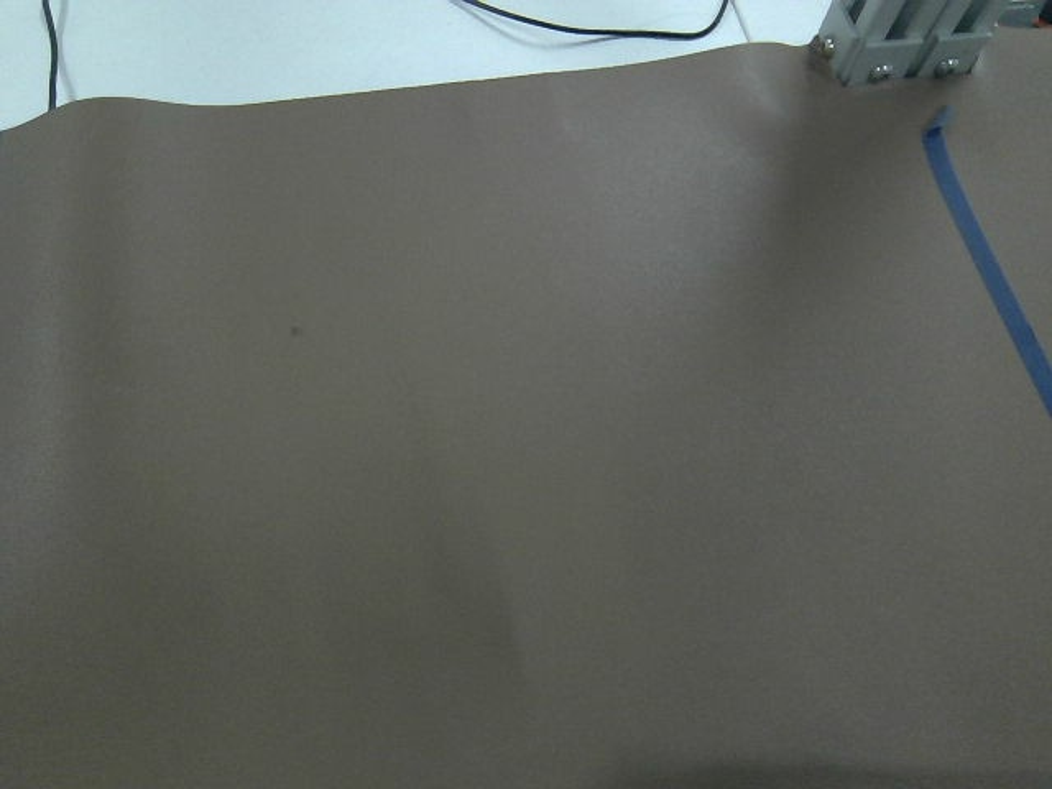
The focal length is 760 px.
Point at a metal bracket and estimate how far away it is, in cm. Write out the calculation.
Position in the image: (875, 40)
Opposite edges: (812, 42), (985, 42)
Apparent size = 985 − 812 = 173 px
Actual size ≈ 7.3 cm
Depth = focal length × actual size ÷ apparent size = 760 × 7.3 ÷ 173 = 32.1 cm
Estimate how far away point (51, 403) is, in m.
0.270
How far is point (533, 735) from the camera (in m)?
0.232
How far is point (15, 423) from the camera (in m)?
0.267
